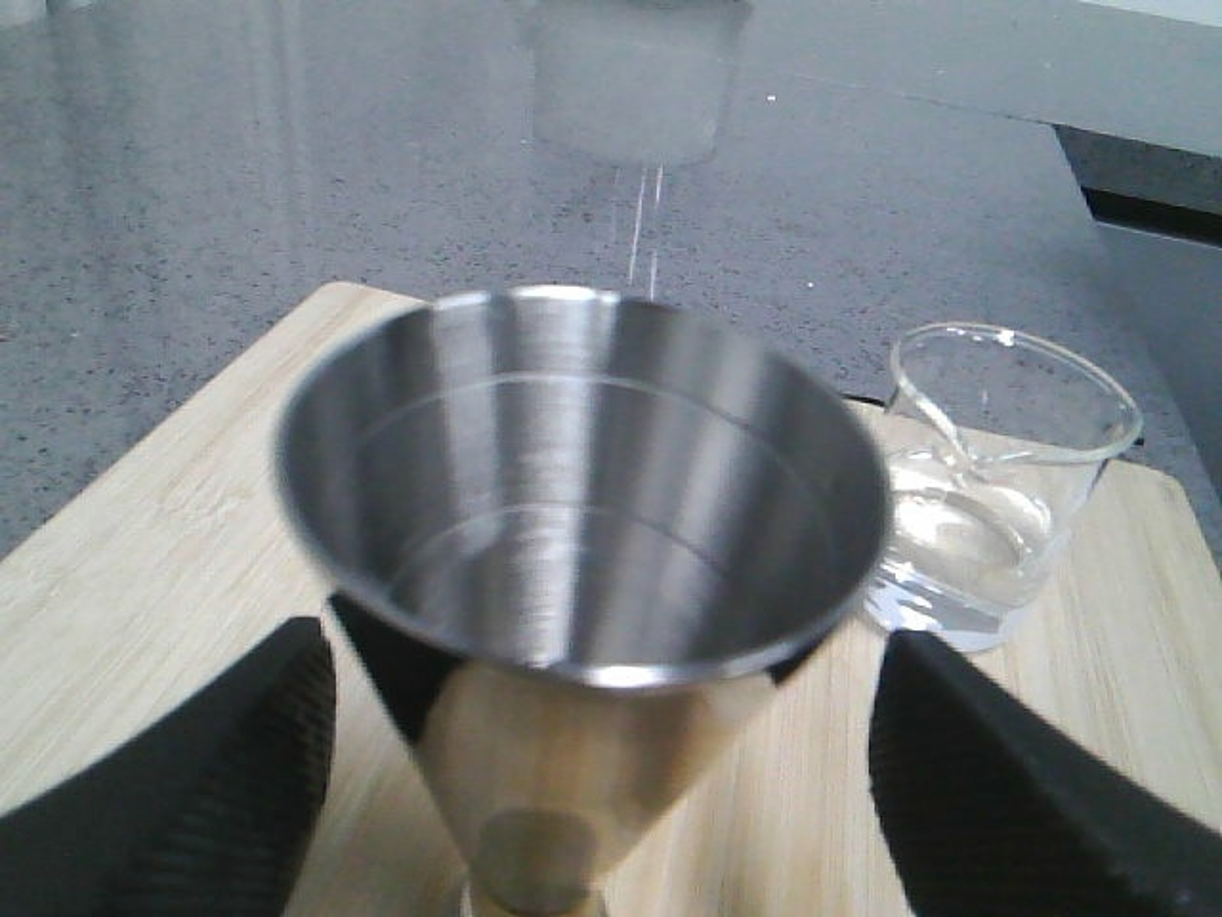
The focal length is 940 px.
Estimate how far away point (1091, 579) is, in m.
0.246
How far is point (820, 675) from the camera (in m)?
0.210
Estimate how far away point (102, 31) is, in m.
0.561
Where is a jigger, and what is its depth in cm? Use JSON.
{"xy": [587, 514], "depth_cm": 10.6}
